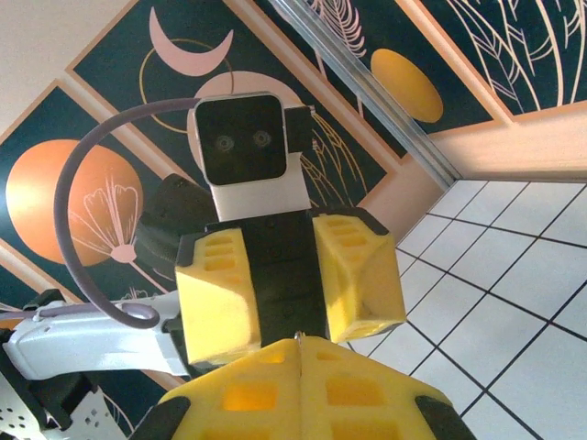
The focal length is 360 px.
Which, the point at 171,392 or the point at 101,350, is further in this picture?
the point at 101,350

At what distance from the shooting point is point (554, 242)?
17.88 inches

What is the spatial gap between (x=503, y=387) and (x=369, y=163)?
537 millimetres

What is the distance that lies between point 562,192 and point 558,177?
55 mm

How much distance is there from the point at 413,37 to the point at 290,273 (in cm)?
52.7

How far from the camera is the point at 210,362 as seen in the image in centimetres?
12.0

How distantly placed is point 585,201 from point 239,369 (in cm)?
55.3

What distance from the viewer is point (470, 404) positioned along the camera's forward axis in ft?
1.266

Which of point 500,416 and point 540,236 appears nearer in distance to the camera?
point 500,416

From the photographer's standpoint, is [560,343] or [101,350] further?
[560,343]

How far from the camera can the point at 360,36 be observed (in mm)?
668

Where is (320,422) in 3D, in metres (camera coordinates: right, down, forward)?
(0.004, 0.031, 0.056)

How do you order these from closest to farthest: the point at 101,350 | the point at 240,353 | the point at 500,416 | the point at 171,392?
the point at 171,392, the point at 240,353, the point at 101,350, the point at 500,416

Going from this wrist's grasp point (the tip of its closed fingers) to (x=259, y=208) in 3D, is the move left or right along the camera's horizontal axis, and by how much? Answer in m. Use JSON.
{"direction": "left", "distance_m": 0.020}

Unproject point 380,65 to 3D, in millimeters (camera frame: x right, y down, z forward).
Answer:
(169, -307, 700)

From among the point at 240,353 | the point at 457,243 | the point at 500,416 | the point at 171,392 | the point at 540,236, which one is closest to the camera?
the point at 171,392

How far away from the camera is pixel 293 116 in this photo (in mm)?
180

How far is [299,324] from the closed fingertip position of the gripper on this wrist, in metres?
0.090

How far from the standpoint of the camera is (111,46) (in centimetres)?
70.9

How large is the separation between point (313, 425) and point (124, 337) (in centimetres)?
29.9

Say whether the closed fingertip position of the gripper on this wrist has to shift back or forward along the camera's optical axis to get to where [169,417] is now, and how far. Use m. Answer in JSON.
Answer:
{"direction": "back", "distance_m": 0.035}

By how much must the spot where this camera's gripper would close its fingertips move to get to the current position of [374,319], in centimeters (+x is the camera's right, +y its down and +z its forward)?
(2.3, -0.5, 1.9)

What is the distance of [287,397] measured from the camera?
2.48 inches

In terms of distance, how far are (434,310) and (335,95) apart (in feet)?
1.603

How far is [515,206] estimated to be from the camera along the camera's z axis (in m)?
0.562

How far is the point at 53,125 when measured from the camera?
2.339 ft

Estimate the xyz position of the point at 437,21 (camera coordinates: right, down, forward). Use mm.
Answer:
(200, -280, 496)
